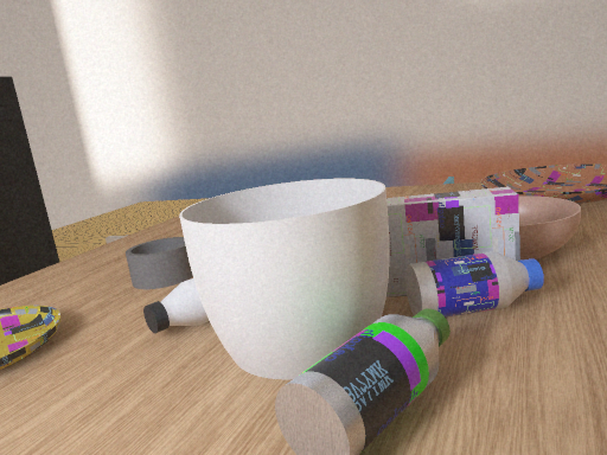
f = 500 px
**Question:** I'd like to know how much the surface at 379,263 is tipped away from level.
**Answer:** 85°

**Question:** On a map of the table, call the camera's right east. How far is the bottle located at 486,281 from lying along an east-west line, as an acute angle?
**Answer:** 4°

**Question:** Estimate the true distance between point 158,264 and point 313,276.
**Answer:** 14 inches

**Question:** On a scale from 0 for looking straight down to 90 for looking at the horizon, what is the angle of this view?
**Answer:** 76°

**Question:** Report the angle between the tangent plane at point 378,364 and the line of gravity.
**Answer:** 51°

